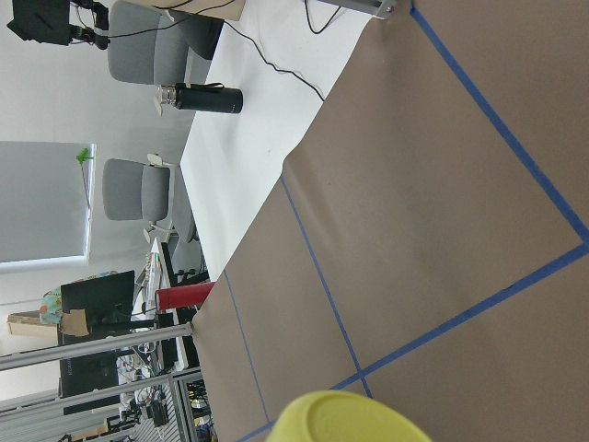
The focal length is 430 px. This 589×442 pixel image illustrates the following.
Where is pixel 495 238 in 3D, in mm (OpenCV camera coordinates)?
(214, 20, 456)

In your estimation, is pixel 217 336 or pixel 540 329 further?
pixel 217 336

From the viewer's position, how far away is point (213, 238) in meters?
1.493

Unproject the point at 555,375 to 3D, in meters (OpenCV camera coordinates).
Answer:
(0.251, 0.150, 0.410)

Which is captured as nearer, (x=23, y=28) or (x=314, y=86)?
(x=314, y=86)

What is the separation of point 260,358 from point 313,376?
0.220 metres

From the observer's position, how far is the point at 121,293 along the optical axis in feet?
6.840

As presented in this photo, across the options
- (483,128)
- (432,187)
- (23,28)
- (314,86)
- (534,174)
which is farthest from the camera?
(23,28)

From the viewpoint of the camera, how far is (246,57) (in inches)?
46.48

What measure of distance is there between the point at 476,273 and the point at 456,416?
0.181 m

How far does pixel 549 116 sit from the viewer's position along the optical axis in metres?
0.400

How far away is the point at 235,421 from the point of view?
1.142m

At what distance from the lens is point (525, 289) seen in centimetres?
43.1

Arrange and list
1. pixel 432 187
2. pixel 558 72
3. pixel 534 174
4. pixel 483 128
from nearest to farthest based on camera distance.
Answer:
pixel 558 72 < pixel 534 174 < pixel 483 128 < pixel 432 187

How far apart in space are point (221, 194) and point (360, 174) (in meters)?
0.836

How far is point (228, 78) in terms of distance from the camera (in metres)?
1.295

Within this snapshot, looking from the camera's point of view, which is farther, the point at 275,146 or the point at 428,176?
the point at 275,146

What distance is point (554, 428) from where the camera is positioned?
0.413 meters

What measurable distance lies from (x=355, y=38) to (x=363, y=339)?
538 millimetres

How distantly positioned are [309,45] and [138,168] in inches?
89.18

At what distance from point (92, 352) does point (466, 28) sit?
4.116ft

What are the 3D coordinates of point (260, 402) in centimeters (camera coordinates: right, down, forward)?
(-8.1, 42.7, 99.1)

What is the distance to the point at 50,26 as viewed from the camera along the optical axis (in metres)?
1.045
